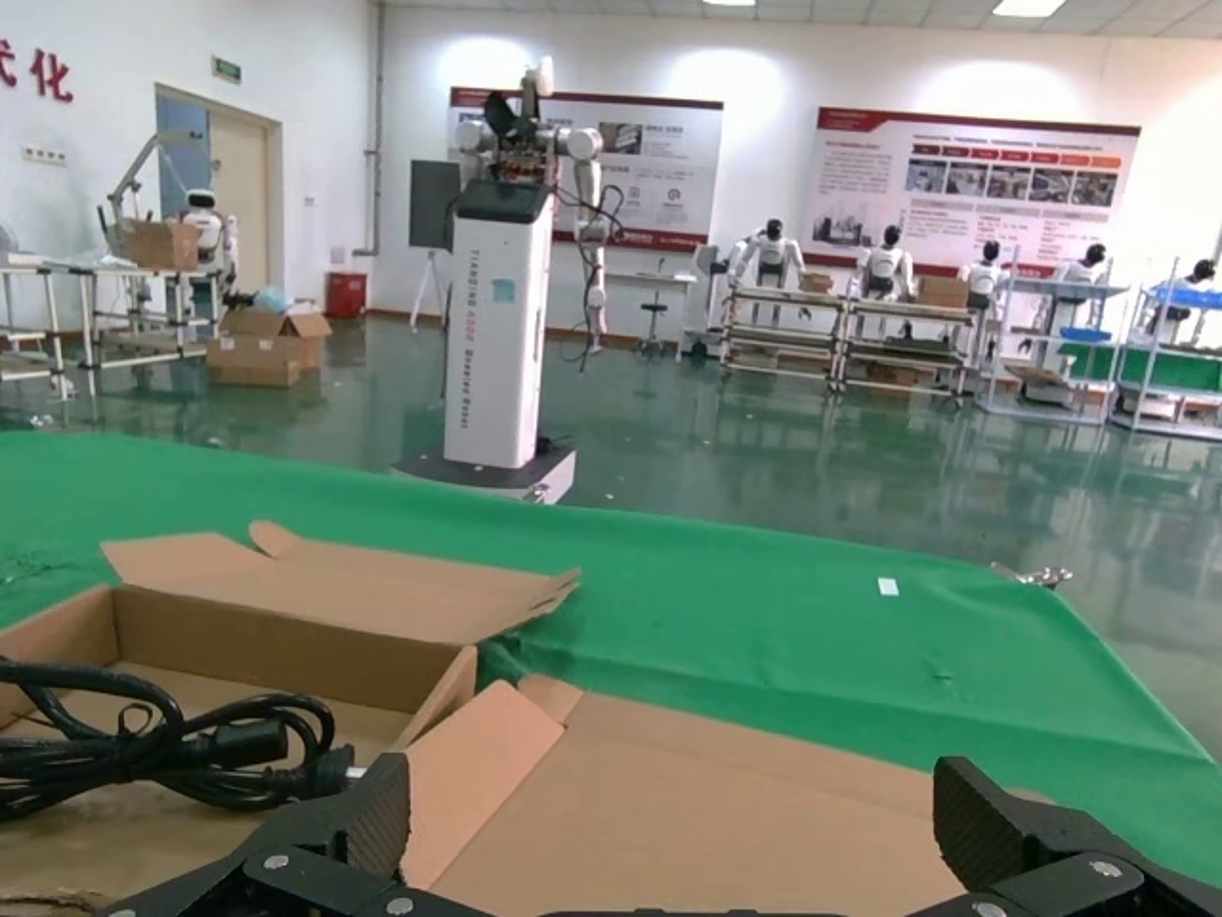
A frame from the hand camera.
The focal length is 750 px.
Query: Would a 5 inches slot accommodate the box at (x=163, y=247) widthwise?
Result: No.
